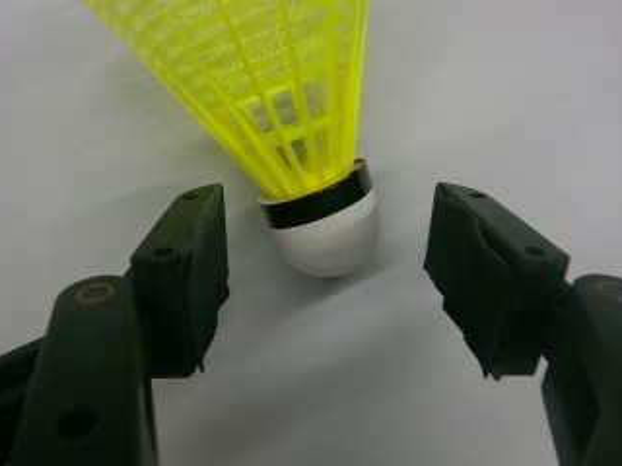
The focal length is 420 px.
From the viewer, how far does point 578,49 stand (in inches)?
5.33

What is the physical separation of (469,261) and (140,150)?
8.6 cm

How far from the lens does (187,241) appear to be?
75 millimetres

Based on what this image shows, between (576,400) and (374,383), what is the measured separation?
0.06 meters

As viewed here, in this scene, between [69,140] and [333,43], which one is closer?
[333,43]

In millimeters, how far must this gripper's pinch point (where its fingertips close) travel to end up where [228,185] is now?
27

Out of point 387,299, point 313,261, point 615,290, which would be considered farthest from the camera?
point 387,299

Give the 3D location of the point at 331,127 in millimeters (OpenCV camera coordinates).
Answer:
(4, -22, 87)

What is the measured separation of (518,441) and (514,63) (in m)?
0.11

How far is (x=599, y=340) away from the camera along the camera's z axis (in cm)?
6.0

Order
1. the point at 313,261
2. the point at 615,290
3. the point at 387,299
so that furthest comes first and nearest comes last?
the point at 387,299
the point at 313,261
the point at 615,290

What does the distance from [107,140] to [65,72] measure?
22 millimetres

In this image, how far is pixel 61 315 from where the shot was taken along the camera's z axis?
0.06 metres

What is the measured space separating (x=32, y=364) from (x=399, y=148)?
0.334 ft

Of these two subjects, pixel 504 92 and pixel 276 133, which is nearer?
pixel 276 133

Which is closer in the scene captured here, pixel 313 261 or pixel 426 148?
pixel 313 261

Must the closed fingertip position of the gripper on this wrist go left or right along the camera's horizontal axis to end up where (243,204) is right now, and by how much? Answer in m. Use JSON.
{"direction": "left", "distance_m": 0.020}

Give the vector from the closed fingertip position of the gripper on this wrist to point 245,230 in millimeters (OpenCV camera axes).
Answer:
(-20, 4, 7)

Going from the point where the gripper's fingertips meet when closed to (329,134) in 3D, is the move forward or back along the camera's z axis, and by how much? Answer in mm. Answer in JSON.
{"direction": "back", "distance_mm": 20}

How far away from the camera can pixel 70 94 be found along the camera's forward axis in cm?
11.0

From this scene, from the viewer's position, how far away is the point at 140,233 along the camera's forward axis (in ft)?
0.36

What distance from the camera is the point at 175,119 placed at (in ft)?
0.37

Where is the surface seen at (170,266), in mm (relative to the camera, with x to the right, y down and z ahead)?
(-23, 6, 69)

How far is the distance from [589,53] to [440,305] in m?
0.10

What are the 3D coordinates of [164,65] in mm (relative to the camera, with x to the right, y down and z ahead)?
(-28, -32, 78)

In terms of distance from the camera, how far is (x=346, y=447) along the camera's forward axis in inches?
4.55

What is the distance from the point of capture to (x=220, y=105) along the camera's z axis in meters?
0.08
